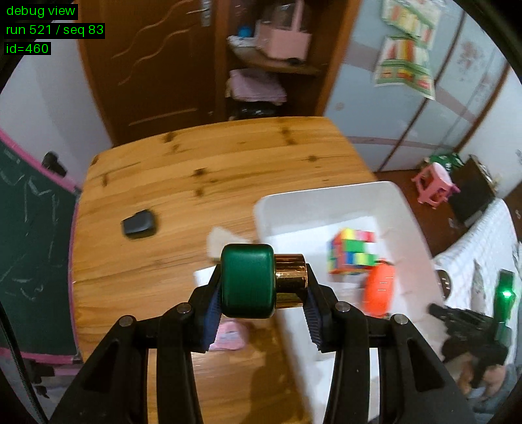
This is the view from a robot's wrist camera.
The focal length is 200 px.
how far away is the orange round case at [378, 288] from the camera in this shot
Looks like 22.6 centimeters.

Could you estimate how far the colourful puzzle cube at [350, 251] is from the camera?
Estimated at 25.3 centimeters.

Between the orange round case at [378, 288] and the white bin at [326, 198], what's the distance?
I get 14.9 centimeters.

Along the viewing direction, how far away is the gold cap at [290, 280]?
9.6 centimeters.

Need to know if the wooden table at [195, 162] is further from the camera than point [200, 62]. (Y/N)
N

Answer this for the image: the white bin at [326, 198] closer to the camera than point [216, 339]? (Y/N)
N

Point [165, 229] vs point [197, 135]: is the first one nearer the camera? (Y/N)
Y

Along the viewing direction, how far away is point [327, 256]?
Point [327, 256] sits about 30.4 centimeters away.

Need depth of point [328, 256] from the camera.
I'd say 30.4 centimeters.

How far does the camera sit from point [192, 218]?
Looks like 31.5 centimeters.

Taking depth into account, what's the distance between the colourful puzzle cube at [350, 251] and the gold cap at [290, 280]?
It's about 19.1 centimeters.

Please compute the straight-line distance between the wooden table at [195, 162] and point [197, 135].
That's roughly 9.0 centimeters.

